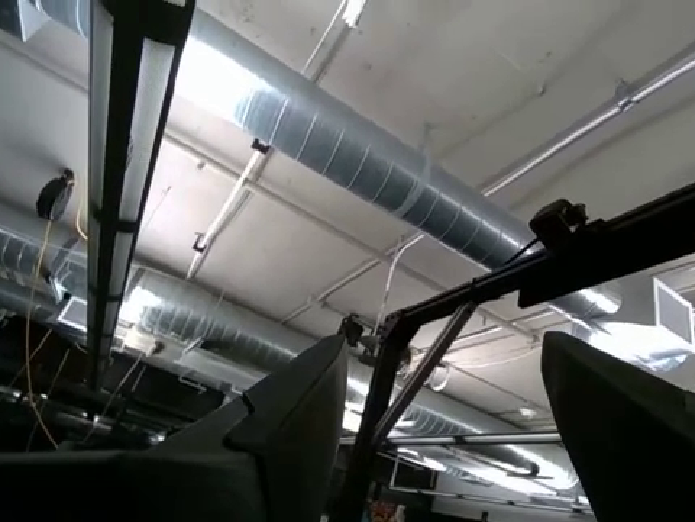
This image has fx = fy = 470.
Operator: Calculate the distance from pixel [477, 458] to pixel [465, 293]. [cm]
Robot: 492.5cm
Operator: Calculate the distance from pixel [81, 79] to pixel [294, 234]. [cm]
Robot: 160.0cm
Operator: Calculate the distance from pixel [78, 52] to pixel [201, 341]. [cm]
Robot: 300.0cm
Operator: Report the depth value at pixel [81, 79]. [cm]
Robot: 290.0cm
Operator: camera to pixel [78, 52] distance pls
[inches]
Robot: 107.4in
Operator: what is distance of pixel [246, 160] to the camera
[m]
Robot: 3.058m
